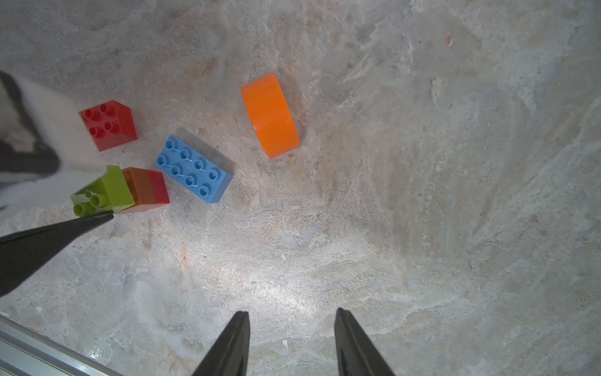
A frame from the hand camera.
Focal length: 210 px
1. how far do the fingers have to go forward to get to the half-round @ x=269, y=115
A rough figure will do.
12 cm
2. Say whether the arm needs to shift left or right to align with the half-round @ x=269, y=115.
left
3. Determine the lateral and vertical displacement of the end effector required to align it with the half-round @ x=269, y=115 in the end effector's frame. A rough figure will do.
left 2 cm, up 7 cm
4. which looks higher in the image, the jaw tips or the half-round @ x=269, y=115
the half-round @ x=269, y=115
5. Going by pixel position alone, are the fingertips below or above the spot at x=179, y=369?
above
